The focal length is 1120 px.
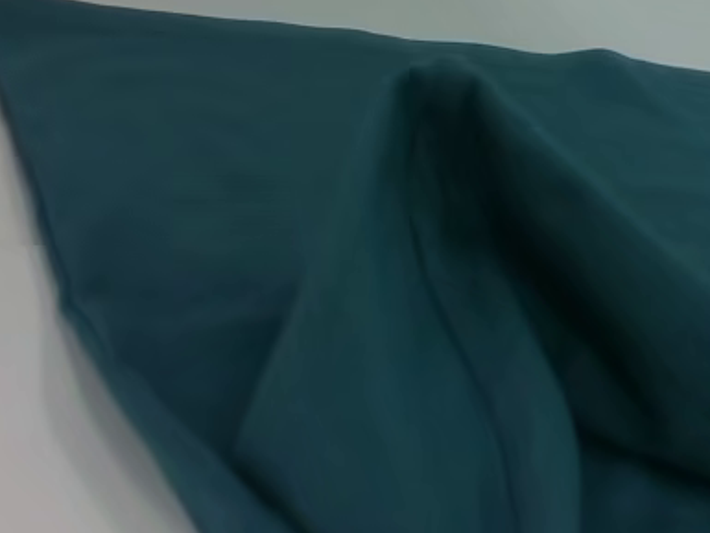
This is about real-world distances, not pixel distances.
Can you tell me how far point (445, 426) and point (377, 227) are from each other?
0.302 ft

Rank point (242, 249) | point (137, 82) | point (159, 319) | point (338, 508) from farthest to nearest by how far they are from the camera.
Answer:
point (137, 82) > point (242, 249) > point (159, 319) > point (338, 508)

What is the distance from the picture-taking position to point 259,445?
0.27 metres

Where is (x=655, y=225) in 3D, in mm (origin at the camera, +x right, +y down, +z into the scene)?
(120, -16, 447)

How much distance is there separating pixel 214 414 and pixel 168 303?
51 mm

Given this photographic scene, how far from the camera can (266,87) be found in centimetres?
47.7

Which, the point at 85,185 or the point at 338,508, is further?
the point at 85,185

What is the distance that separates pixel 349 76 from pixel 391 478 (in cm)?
27.2

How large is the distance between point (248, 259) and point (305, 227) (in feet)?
0.11

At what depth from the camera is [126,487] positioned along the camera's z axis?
0.26 m

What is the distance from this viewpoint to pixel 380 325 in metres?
0.34

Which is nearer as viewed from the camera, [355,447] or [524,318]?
[355,447]

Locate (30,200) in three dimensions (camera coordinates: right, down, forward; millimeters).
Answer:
(-102, -21, 359)

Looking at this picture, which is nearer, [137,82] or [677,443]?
[677,443]

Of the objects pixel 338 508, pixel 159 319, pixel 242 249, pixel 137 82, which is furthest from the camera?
pixel 137 82

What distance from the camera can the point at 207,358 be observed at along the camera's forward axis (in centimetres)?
30.1

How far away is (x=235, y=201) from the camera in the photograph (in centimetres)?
38.5

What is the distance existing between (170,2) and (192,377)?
0.30 metres

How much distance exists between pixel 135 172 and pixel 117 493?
0.15 metres

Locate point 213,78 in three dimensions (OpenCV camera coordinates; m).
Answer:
(-0.059, -0.079, 0.473)

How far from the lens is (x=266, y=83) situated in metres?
0.48

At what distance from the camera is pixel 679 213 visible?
463mm

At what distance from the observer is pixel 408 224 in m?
0.38
